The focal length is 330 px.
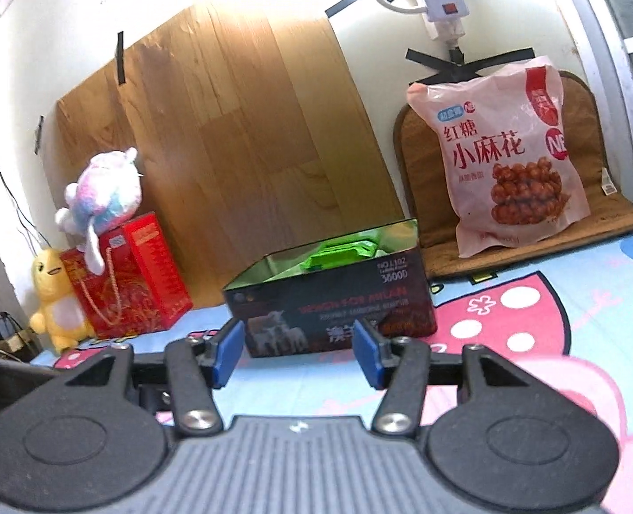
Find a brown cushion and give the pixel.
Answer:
(580, 96)

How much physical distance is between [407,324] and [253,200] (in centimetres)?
34.0

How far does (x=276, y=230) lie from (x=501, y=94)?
40.0 cm

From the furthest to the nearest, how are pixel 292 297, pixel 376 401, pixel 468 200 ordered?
pixel 468 200
pixel 292 297
pixel 376 401

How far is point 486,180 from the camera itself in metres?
0.354

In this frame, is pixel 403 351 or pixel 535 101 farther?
pixel 535 101

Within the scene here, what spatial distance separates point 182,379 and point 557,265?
1.192ft

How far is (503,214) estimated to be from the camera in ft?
1.181

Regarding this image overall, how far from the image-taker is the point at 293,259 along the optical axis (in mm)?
425

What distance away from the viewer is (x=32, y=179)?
2.039 ft

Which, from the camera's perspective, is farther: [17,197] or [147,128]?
[17,197]

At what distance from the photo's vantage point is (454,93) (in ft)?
1.128

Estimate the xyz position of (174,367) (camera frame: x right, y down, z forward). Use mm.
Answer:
(-36, 28, 75)

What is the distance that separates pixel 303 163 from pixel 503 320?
0.355 m

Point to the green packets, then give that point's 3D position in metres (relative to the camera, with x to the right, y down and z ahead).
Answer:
(340, 250), at (0.026, -0.007, 0.353)

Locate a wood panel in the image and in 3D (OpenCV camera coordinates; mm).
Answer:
(238, 140), at (-121, -184, 486)

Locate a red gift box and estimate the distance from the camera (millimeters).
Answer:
(128, 278), 489 millimeters

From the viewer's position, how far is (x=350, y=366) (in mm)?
276

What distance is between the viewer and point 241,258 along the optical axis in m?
0.569

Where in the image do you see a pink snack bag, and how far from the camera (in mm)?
[508,157], 333 mm

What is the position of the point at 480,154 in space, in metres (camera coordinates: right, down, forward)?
(0.199, -0.121, 0.347)

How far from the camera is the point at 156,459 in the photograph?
0.137 ft

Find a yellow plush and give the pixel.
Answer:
[54,299]
